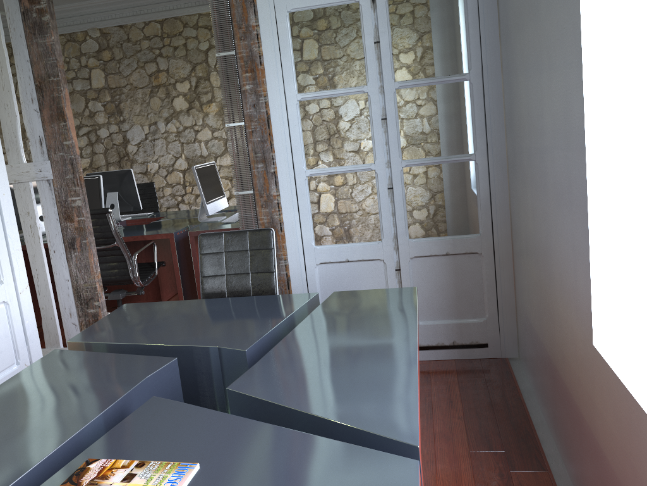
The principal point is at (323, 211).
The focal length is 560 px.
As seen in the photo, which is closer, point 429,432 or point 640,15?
point 640,15

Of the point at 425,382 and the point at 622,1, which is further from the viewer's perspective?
the point at 425,382

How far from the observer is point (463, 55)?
2988 millimetres

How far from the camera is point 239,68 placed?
317 centimetres

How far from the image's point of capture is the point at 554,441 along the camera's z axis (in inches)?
94.6

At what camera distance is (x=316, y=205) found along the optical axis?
3254mm

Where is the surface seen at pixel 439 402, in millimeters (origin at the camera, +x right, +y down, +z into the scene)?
(581, 953, 2804)

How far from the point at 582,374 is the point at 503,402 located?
976 millimetres

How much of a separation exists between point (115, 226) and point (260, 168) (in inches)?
53.3

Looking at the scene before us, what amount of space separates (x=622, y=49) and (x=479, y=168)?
60.2 inches

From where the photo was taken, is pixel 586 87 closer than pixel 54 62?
Yes

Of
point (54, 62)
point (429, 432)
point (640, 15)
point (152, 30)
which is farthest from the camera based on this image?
point (152, 30)

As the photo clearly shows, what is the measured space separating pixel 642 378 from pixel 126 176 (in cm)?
481

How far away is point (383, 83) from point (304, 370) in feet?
5.97

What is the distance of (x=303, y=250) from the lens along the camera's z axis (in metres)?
3.30

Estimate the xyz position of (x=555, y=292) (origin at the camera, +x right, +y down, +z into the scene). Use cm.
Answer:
(89, 31, 215)

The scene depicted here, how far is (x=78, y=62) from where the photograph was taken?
6452 millimetres

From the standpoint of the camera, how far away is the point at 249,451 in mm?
1372

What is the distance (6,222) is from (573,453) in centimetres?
314

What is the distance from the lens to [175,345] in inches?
84.4

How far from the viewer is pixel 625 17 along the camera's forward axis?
1.53m

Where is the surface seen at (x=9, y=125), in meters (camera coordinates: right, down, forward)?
(-2.00, -0.55, 3.57)

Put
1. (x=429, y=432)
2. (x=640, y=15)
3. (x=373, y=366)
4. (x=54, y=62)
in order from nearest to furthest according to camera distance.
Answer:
(x=640, y=15)
(x=373, y=366)
(x=429, y=432)
(x=54, y=62)
